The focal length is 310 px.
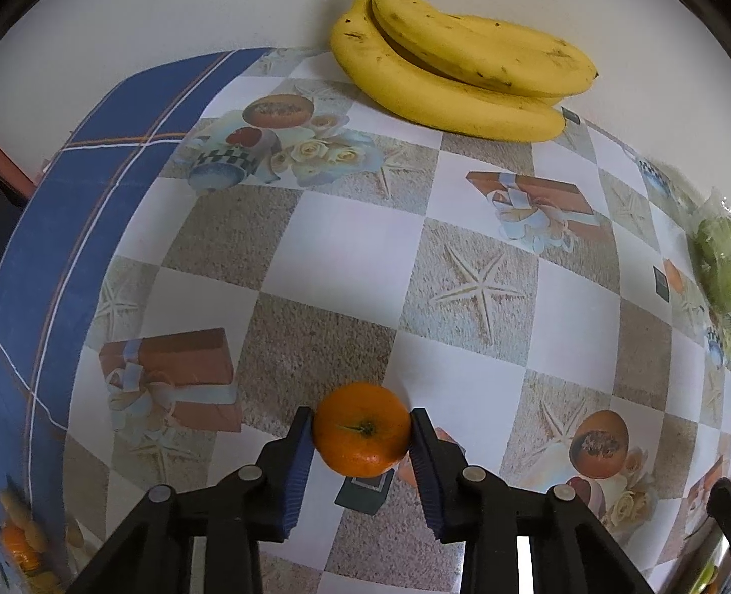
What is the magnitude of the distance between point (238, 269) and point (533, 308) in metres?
0.15

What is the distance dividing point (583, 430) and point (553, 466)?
2.7cm

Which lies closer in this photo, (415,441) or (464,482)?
(464,482)

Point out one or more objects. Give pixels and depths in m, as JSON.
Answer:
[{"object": "tangerine", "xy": [361, 435], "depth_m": 0.097}]

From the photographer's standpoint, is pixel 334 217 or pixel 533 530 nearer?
pixel 533 530

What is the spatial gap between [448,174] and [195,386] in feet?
0.59

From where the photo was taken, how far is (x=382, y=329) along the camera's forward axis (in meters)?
0.14

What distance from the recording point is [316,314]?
141mm

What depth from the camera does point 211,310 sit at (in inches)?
5.54

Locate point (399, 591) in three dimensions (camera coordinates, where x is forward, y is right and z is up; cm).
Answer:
(9.8, 1.8, -14.2)

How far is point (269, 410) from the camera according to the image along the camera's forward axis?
0.13 m

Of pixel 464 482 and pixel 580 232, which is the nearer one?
pixel 464 482

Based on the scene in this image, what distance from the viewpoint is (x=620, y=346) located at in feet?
0.45

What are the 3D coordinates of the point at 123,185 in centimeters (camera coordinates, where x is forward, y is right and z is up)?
(17.3, -18.3, 9.3)

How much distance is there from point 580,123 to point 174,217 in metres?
0.34

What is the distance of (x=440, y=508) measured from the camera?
0.06m

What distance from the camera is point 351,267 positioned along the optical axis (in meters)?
0.15

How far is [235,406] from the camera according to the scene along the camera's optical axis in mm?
127
